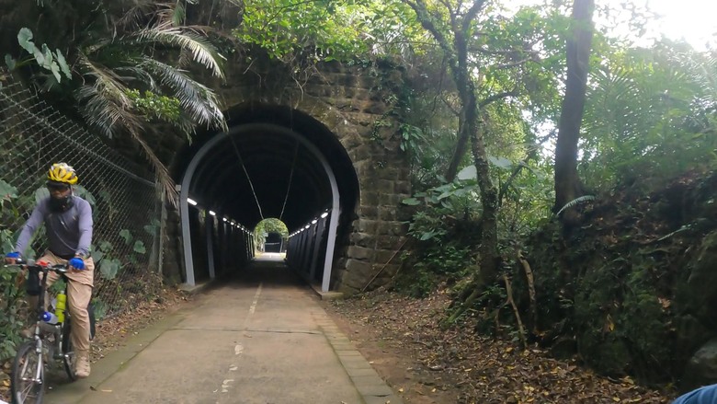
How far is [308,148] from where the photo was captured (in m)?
13.9

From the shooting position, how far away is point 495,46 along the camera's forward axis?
859 centimetres

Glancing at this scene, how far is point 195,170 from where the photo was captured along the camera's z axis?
13.6 metres

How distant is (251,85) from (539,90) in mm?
6008

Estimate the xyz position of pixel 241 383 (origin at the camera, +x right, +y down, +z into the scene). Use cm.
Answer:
(-107, 166, 484)

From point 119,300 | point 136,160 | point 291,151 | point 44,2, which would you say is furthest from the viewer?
point 291,151

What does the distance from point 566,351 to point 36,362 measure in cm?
436

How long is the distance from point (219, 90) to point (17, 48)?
531 centimetres

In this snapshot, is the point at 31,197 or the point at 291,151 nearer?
the point at 31,197

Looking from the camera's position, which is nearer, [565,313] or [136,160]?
[565,313]

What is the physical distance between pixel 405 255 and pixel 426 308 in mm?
3042

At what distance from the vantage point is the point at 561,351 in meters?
4.98

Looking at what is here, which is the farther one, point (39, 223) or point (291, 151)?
point (291, 151)

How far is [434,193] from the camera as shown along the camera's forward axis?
11805 millimetres

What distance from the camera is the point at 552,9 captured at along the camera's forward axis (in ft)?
22.8

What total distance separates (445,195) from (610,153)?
4.39 metres

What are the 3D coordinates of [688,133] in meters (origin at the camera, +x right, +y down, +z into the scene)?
(3.06, -0.63, 4.88)

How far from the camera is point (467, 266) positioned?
964 cm

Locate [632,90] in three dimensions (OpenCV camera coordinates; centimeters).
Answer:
(297, -120, 571)

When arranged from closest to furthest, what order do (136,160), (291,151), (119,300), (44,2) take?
(44,2) → (119,300) → (136,160) → (291,151)

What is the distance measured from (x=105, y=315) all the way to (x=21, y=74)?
3.22 metres

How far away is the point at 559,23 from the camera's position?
5.34 m

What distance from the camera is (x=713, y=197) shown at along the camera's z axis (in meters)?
4.15
